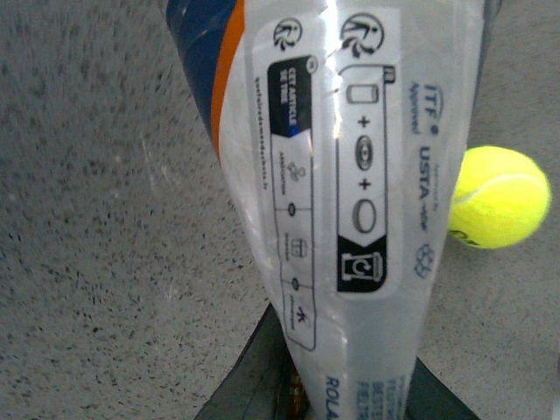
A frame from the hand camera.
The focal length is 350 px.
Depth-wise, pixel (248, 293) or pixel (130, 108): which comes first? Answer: pixel (130, 108)
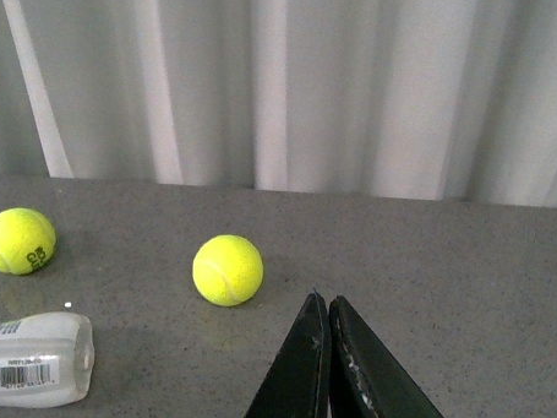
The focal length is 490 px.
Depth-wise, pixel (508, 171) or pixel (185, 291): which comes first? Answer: pixel (185, 291)
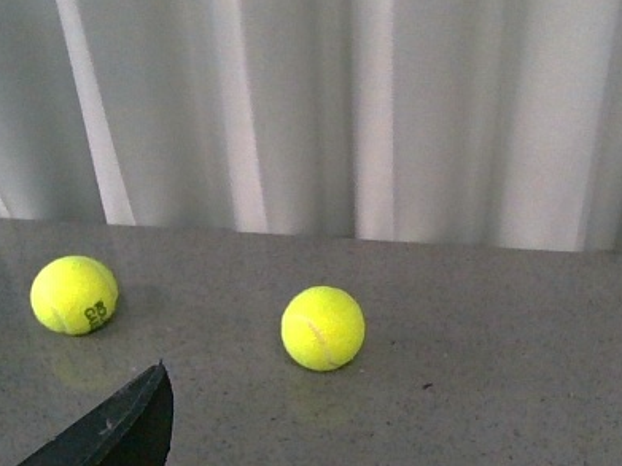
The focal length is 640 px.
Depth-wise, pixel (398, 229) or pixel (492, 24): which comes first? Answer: pixel (492, 24)
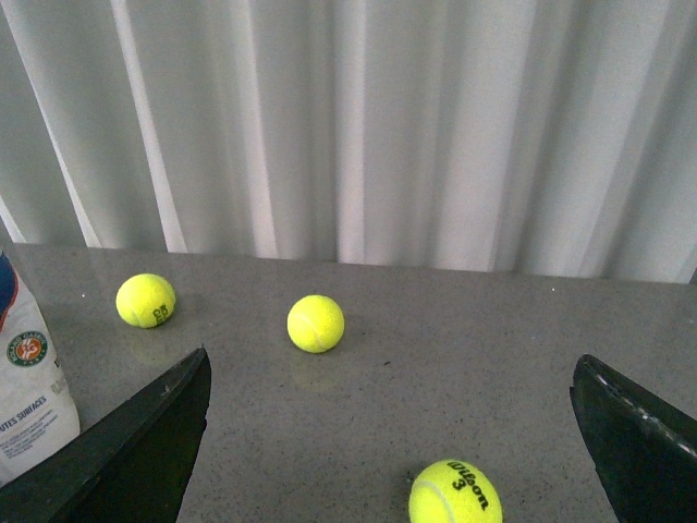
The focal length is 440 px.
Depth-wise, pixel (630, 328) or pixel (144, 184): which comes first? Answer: pixel (630, 328)
